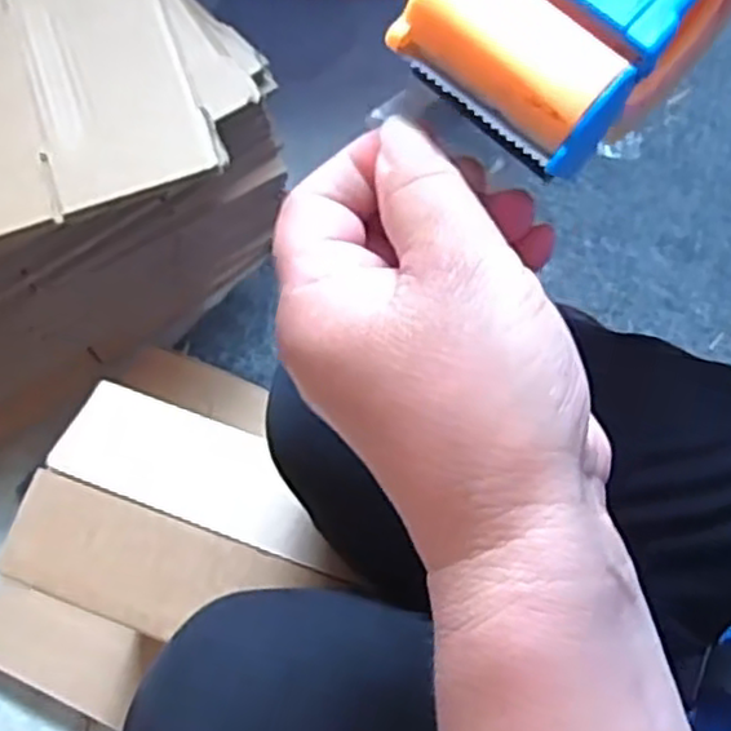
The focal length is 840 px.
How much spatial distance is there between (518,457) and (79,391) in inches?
27.46

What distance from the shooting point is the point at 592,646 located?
18.8 cm

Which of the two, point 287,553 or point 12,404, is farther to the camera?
point 12,404

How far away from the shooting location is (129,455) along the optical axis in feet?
1.70

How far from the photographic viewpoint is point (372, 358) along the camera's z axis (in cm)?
20.2

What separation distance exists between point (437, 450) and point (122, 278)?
670mm

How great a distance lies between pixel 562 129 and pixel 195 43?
589mm

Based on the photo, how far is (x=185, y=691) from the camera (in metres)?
0.33

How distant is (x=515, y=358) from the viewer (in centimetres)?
19.4

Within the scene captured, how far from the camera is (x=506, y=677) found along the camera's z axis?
186mm

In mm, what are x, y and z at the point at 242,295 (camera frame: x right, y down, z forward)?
(-114, -67, 853)

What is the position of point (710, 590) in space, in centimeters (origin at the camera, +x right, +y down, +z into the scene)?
(15.4, 10.0, 35.5)

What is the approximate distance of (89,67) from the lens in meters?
0.71

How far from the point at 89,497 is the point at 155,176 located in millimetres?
272

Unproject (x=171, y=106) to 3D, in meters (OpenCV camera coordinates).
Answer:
(-0.147, -0.203, 0.698)

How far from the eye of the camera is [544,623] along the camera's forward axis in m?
0.18

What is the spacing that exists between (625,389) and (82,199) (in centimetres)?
45.7

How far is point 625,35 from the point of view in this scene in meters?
0.22

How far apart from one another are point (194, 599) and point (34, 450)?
392 mm
